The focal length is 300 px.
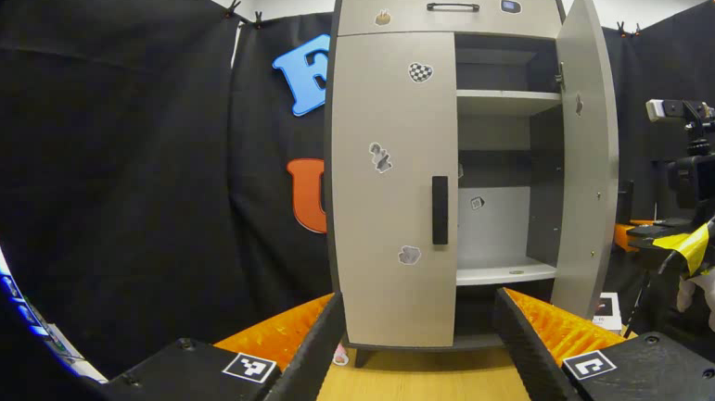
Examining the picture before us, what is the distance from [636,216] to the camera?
2.673 ft

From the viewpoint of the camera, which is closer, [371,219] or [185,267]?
[371,219]

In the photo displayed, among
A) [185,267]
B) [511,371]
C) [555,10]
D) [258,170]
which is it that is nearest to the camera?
[555,10]

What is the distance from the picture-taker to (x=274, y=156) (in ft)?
3.601

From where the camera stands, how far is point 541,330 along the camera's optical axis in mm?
97

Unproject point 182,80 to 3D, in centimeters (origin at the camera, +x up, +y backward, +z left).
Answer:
(43.4, -82.8, 64.2)

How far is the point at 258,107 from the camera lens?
108.6 centimetres

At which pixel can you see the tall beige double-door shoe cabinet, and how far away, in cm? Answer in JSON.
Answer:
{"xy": [445, 164], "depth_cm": 53.8}

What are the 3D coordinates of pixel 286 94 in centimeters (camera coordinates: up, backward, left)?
(44.8, -106.4, 29.3)

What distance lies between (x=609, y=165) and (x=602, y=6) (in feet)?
4.936

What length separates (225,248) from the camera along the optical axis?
1053 millimetres

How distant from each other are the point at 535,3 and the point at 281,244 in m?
1.205

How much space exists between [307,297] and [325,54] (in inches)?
43.13

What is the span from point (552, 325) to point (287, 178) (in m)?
1.073

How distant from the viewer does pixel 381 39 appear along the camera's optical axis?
525mm

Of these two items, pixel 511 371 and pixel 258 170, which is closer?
pixel 511 371

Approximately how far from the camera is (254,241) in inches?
45.53

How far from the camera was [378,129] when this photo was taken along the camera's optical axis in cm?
55.2
